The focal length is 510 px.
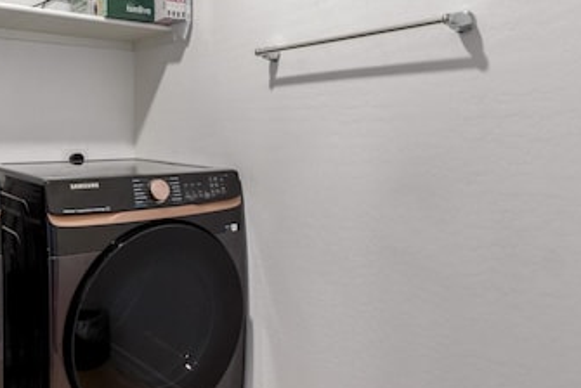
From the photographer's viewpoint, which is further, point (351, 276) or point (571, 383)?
point (351, 276)

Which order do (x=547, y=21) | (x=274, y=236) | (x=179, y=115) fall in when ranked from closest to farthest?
1. (x=547, y=21)
2. (x=274, y=236)
3. (x=179, y=115)

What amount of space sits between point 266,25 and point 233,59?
7.5 inches

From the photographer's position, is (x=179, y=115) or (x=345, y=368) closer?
(x=345, y=368)

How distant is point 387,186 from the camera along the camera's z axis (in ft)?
4.43

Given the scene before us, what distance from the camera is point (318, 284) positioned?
154cm

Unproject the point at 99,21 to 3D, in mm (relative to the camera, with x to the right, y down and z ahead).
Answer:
(-695, -629, 1703)

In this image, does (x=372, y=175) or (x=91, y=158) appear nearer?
(x=372, y=175)

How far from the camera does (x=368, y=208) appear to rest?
1.39 m

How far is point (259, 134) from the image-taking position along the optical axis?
164 centimetres

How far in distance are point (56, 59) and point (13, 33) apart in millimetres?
203

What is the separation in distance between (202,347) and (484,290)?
33.7 inches

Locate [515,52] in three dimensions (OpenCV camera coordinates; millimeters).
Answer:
(451, -296, 1108)

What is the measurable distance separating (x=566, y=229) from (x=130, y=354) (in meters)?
1.11

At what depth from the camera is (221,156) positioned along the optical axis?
180 centimetres

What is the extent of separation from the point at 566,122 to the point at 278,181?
78 cm

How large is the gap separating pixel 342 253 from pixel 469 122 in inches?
19.4

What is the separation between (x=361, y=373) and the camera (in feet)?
4.80

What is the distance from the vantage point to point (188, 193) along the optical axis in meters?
1.51

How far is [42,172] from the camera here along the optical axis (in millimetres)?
1489

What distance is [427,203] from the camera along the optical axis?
128 centimetres

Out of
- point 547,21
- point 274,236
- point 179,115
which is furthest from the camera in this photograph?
point 179,115

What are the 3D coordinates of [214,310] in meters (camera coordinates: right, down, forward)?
(-0.25, 0.37, 1.65)
